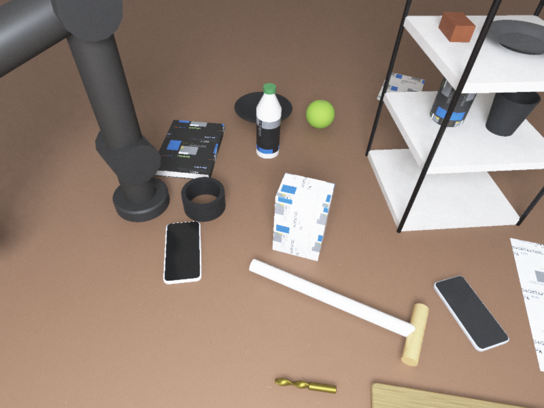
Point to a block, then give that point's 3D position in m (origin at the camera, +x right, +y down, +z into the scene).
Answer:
(456, 27), at (0.325, -0.311, 0.681)

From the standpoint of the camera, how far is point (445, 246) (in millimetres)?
836

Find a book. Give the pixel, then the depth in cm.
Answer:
(190, 149), 100.0 cm

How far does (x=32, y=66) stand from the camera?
130.3cm

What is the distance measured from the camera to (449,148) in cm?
76.5

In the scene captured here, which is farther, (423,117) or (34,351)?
(423,117)

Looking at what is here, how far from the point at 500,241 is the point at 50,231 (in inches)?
38.42

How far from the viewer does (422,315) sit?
693 millimetres

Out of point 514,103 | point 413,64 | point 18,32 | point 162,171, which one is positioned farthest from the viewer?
point 413,64

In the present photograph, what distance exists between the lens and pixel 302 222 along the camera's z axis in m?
0.726

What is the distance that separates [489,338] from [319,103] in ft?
2.267

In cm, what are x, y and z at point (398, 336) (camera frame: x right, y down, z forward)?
(22.6, 23.8, 69.1)

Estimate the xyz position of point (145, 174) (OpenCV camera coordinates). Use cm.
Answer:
(-25.6, -6.0, 78.0)

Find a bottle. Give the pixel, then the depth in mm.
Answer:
(268,123), 937 mm

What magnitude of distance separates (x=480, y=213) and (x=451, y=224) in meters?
0.084

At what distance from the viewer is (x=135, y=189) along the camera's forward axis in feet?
2.663

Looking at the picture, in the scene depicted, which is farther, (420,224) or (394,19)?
(394,19)

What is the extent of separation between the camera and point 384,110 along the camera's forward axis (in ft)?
3.915

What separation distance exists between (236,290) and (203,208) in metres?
0.194

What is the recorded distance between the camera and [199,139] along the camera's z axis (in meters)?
1.031
